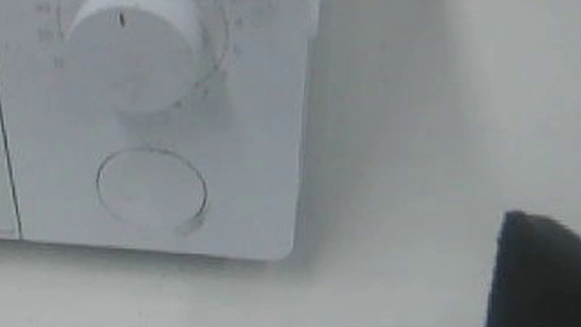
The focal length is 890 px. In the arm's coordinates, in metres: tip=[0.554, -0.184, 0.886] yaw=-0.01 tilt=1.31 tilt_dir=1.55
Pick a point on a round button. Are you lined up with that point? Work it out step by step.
Round button: at (151, 186)
Where the gripper would land if it went straight down: below the image
Offset right in the image: about -0.019 m
Offset up in the image: about 0.126 m
Image right, in the arm's axes = (cos(yaw), sin(yaw)) = (cos(-0.01), sin(-0.01)) = (1.000, -0.010)
Image up, in the arm's axes = (-sin(yaw), cos(yaw)) = (0.010, 1.000)
Move = offset right * image right + offset up * image up = -0.019 * (1.000, -0.010) + 0.126 * (0.010, 1.000) = (-0.018, 0.126) m
Target = tip + move = (0.554, -0.184) + (-0.018, 0.126) = (0.536, -0.058) m
Length of the move = sqrt((-0.018)^2 + 0.126^2) = 0.127 m
Lined up (within 0.02 m)? 0.127 >= 0.02, so no
